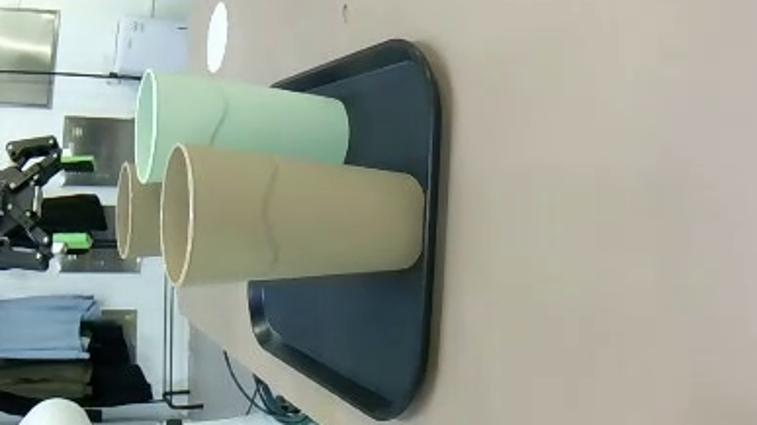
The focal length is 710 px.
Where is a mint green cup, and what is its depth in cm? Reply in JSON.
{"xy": [184, 110], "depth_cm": 48.5}
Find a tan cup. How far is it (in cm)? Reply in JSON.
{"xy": [245, 214], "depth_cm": 39.1}
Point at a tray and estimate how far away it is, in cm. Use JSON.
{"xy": [355, 331], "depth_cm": 54.4}
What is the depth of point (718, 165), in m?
0.255
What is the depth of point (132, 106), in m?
4.086
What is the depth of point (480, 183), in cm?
40.4
